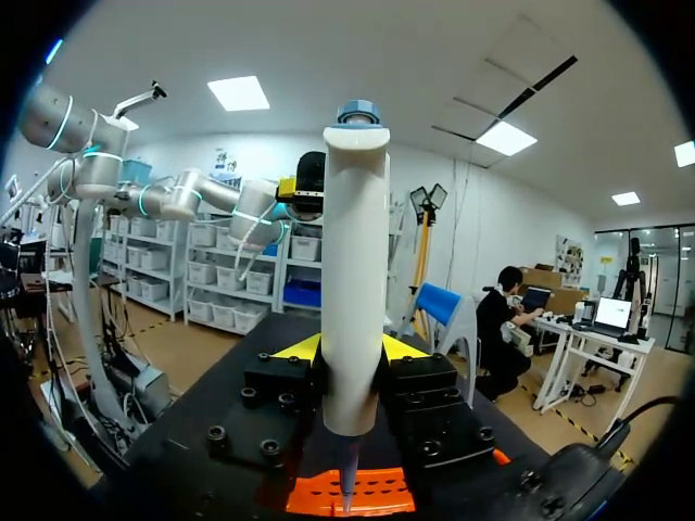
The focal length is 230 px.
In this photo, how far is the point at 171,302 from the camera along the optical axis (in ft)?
6.823

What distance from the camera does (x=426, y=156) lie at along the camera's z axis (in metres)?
2.840

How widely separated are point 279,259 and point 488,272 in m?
2.763

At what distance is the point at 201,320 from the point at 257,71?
8.730 feet

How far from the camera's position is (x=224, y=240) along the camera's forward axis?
2171mm

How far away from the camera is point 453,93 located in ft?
5.165

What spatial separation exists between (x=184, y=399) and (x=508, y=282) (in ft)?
6.853

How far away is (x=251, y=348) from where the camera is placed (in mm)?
613

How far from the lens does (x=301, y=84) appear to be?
1744 mm

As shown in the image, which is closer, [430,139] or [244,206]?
[244,206]

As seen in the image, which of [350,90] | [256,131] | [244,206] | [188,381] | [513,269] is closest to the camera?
[244,206]

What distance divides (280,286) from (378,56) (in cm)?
226.0

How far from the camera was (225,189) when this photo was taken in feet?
2.368

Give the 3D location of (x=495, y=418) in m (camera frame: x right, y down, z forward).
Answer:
(0.315, 0.362, 0.328)

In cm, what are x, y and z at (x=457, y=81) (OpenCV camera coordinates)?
(90.1, -146.3, 139.1)

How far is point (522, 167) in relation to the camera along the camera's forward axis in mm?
2515
